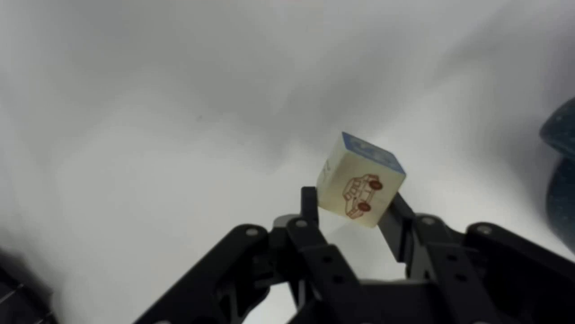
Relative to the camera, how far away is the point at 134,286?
26.0 centimetres

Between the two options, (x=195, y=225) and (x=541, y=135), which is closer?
(x=541, y=135)

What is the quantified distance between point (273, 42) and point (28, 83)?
0.157 m

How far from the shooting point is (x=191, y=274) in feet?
0.320

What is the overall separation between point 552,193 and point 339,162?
13.1 cm

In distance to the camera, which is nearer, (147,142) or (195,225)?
(147,142)

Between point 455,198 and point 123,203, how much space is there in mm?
217

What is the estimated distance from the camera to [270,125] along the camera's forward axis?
19.4cm

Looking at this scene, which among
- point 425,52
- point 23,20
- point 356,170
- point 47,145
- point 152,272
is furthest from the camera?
point 152,272

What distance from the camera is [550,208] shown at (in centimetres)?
18.8

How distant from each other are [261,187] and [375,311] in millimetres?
142

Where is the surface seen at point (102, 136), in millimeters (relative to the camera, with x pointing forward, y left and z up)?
(211, 119, 17)

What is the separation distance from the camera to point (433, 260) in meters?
0.096

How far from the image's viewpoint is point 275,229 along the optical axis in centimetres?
13.2

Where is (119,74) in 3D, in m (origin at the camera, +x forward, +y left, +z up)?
(0.194, 0.099, 0.053)

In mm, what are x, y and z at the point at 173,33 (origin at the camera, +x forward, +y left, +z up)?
(180, 63, 71)

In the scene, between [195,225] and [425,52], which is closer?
[425,52]

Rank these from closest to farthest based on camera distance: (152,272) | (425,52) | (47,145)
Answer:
(425,52), (47,145), (152,272)

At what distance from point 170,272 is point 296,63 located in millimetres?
180

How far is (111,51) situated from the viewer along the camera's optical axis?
0.620ft

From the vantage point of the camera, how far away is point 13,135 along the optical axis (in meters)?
0.220

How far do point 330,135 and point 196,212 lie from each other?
105mm

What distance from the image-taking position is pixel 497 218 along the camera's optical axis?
199mm
